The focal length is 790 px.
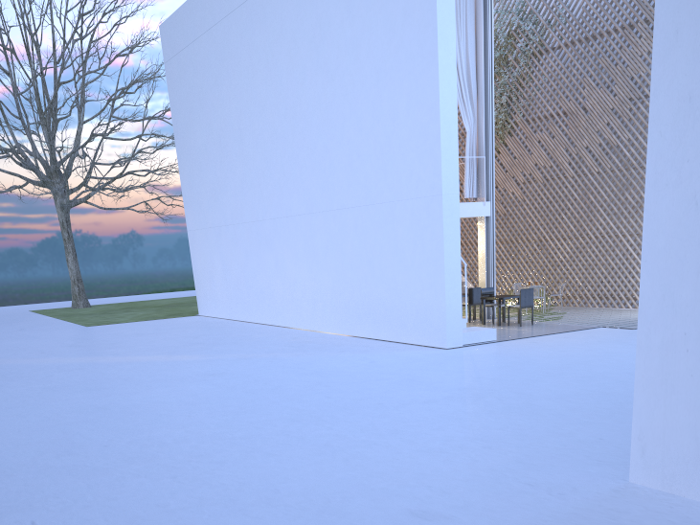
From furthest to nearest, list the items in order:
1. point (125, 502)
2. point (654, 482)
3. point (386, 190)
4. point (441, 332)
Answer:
point (386, 190) > point (441, 332) > point (125, 502) > point (654, 482)

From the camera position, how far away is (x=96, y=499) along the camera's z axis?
3503 millimetres

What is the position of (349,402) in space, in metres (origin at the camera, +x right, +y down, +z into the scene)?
(-0.01, 0.92, 5.44)

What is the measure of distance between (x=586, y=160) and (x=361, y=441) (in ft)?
26.3

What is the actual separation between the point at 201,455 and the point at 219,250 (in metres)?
9.17

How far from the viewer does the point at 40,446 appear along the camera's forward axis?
15.4ft

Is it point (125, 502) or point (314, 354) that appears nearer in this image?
point (125, 502)

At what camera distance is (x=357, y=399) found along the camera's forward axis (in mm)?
5562

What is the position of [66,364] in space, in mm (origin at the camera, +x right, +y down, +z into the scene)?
(-3030, 1067, 8699)

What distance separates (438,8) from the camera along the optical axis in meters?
7.82

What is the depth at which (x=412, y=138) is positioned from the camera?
27.0ft

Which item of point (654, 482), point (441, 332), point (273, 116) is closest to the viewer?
point (654, 482)

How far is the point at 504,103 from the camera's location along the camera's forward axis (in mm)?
12513

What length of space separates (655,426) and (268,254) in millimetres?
8775

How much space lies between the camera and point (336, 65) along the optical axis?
9441 millimetres

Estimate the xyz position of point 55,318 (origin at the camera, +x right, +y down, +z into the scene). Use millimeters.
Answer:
(-5801, 1117, 16340)

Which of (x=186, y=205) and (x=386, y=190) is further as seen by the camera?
(x=186, y=205)

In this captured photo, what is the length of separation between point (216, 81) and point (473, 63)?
12.7 ft

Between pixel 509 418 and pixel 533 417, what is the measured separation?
0.14 metres

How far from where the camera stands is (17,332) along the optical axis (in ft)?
43.9

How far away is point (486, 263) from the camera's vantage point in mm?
10515

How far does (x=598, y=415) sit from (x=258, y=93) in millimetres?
7791
